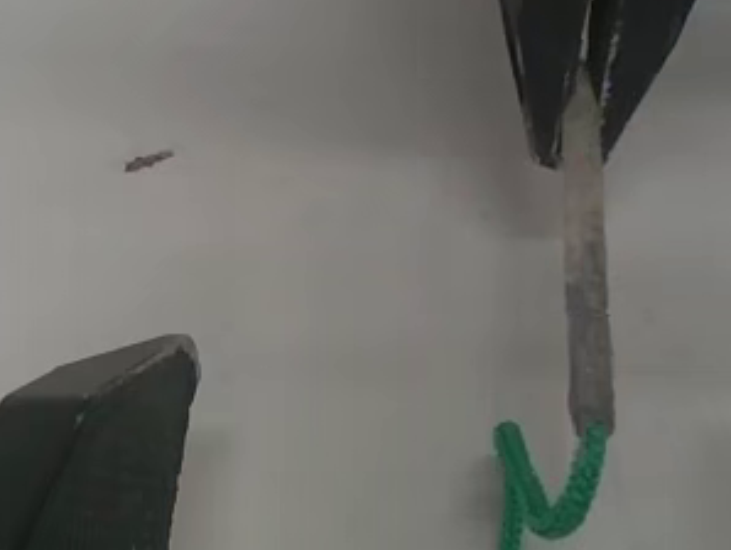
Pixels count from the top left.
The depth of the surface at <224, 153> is 15 cm.
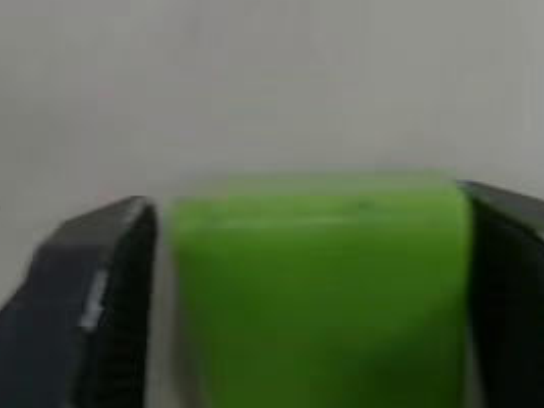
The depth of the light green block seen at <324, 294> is 9 cm.
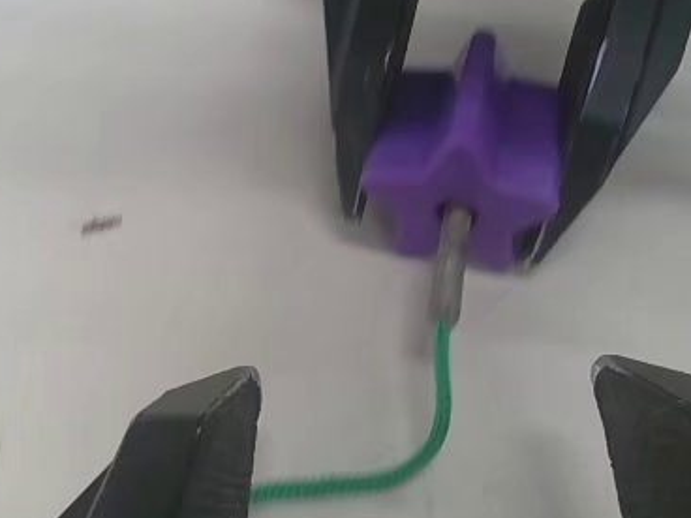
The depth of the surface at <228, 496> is 8 cm.
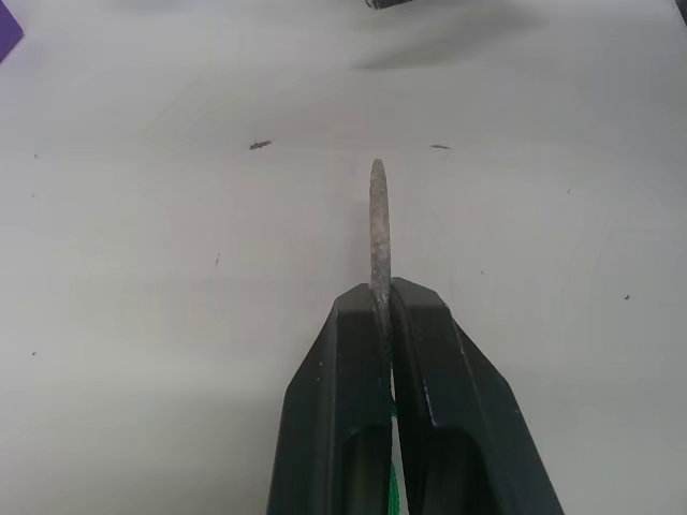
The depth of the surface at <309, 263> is 12 cm.
